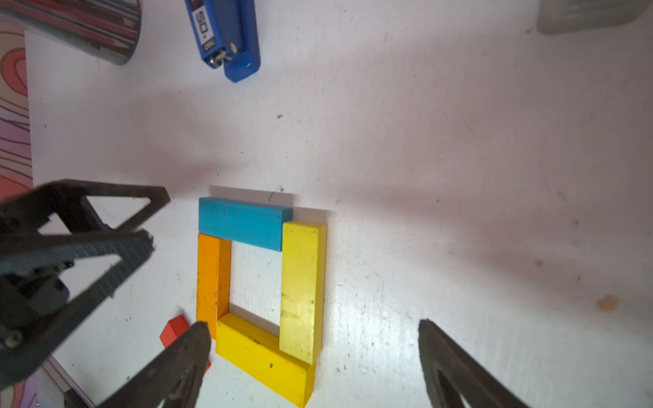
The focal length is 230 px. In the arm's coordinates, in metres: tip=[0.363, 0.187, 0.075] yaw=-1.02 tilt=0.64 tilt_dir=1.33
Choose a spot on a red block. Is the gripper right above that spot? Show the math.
Red block: pixel (174, 328)
Where the gripper would land: (366, 282)
Gap right in the image ≈ -0.196 m
Gap up in the image ≈ -0.074 m
Image right, in the arm's axes = (cos(yaw), sin(yaw)) = (cos(-1.02), sin(-1.02)) = (0.523, -0.852)
Image up, in the arm's axes = (-sin(yaw), cos(yaw)) = (0.852, 0.523)
Move = gap right × image right + gap up × image up = -0.196 × (0.523, -0.852) + (-0.074) × (0.852, 0.523) = (-0.166, 0.128) m
Goal = tip + move = (0.363, 0.187) + (-0.166, 0.128) = (0.197, 0.315) m
Distance to move = √((-0.166)² + 0.128²) = 0.210 m
Lined up (within 0.02 m)? 0.210 ≥ 0.02, so no
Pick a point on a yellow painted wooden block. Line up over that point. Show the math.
Yellow painted wooden block: pixel (300, 289)
Where the gripper would land: (366, 282)
Gap right in the image ≈ -0.044 m
Gap up in the image ≈ -0.008 m
Image right, in the arm's axes = (cos(yaw), sin(yaw)) = (cos(-1.02), sin(-1.02)) = (0.523, -0.852)
Image up, in the arm's axes = (-sin(yaw), cos(yaw)) = (0.852, 0.523)
Move = gap right × image right + gap up × image up = -0.044 × (0.523, -0.852) + (-0.008) × (0.852, 0.523) = (-0.030, 0.033) m
Goal = tip + move = (0.363, 0.187) + (-0.030, 0.033) = (0.333, 0.220) m
Distance to move = √((-0.030)² + 0.033²) = 0.045 m
Lined up already (within 0.02 m)? 0.045 ≥ 0.02, so no
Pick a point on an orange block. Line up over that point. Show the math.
Orange block: pixel (211, 279)
Where the gripper would land: (366, 282)
Gap right in the image ≈ -0.136 m
Gap up in the image ≈ -0.016 m
Image right, in the arm's axes = (cos(yaw), sin(yaw)) = (cos(-1.02), sin(-1.02)) = (0.523, -0.852)
Image up, in the arm's axes = (-sin(yaw), cos(yaw)) = (0.852, 0.523)
Move = gap right × image right + gap up × image up = -0.136 × (0.523, -0.852) + (-0.016) × (0.852, 0.523) = (-0.085, 0.108) m
Goal = tip + move = (0.363, 0.187) + (-0.085, 0.108) = (0.278, 0.295) m
Distance to move = √((-0.085)² + 0.108²) = 0.137 m
Lined up already (within 0.02 m)? 0.137 ≥ 0.02, so no
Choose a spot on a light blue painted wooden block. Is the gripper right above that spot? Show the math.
Light blue painted wooden block: pixel (244, 225)
Where the gripper would land: (366, 282)
Gap right in the image ≈ -0.094 m
Gap up in the image ≈ 0.032 m
Image right, in the arm's axes = (cos(yaw), sin(yaw)) = (cos(-1.02), sin(-1.02)) = (0.523, -0.852)
Image up, in the arm's axes = (-sin(yaw), cos(yaw)) = (0.852, 0.523)
Move = gap right × image right + gap up × image up = -0.094 × (0.523, -0.852) + 0.032 × (0.852, 0.523) = (-0.022, 0.097) m
Goal = tip + move = (0.363, 0.187) + (-0.022, 0.097) = (0.341, 0.284) m
Distance to move = √((-0.022)² + 0.097²) = 0.099 m
Lined up (within 0.02 m)? 0.099 ≥ 0.02, so no
